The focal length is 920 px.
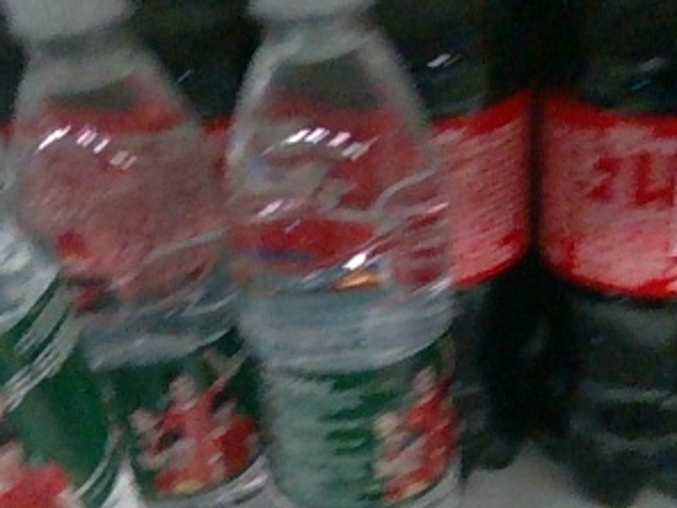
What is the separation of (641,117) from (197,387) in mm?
151

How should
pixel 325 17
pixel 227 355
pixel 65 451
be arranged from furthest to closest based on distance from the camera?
pixel 227 355 → pixel 325 17 → pixel 65 451

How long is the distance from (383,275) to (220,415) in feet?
0.25

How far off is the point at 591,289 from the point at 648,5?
8.7cm

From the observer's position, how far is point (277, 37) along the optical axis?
0.23 meters

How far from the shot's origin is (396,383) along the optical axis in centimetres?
25.7

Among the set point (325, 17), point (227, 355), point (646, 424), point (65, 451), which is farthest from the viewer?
point (646, 424)

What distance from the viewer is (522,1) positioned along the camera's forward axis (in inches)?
11.42

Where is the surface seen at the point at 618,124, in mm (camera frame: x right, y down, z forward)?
(81, -36, 273)

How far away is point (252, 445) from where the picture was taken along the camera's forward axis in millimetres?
294

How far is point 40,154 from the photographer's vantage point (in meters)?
0.25

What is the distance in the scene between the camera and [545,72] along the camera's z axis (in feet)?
0.95

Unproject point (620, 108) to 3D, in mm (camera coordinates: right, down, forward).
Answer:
(81, -41, 272)

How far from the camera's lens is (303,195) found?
0.24 meters

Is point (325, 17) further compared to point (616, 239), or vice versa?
point (616, 239)

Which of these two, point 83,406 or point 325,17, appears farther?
point 325,17

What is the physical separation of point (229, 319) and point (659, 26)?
14.7 cm

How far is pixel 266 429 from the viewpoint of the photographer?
27.6 cm

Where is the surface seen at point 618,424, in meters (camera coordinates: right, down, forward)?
(0.101, 0.062, 0.325)

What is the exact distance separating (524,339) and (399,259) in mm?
114

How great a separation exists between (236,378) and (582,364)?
0.408 ft

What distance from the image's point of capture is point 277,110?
0.24 meters
